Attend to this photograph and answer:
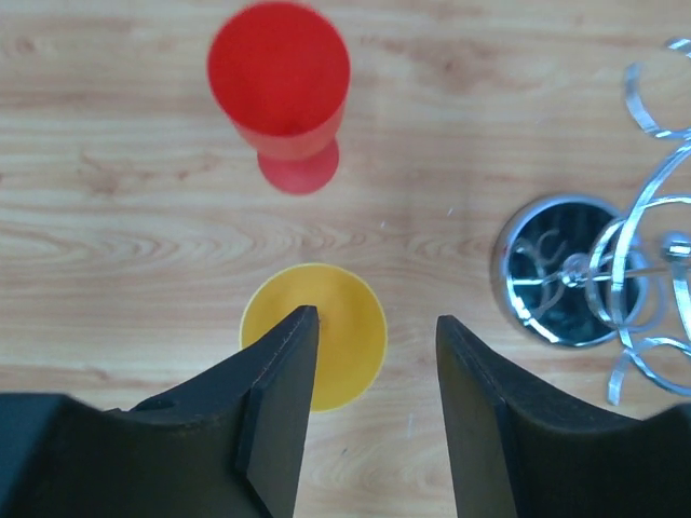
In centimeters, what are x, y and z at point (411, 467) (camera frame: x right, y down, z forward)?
(6.1, 19.0, 41.7)

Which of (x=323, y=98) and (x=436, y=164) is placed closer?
(x=323, y=98)

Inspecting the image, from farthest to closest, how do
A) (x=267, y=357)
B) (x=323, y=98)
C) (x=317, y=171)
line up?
(x=317, y=171), (x=323, y=98), (x=267, y=357)

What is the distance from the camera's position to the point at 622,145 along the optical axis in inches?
17.25

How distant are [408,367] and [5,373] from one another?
0.353 metres

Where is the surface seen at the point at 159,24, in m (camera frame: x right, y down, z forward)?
(-0.172, -0.217, 0.443)

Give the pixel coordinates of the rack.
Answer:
(658, 271)

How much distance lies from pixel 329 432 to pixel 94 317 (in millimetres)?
232

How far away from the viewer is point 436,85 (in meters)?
0.441

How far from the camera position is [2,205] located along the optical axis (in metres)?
0.431

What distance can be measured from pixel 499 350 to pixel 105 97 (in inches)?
16.92

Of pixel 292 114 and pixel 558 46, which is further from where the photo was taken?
pixel 558 46

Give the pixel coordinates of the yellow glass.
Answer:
(349, 329)

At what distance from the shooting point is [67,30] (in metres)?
0.442

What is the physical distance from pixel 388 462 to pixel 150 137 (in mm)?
365

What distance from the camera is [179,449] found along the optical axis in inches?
2.00

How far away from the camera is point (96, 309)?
0.425 meters

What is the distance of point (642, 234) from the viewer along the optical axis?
432 millimetres

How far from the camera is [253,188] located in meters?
0.433
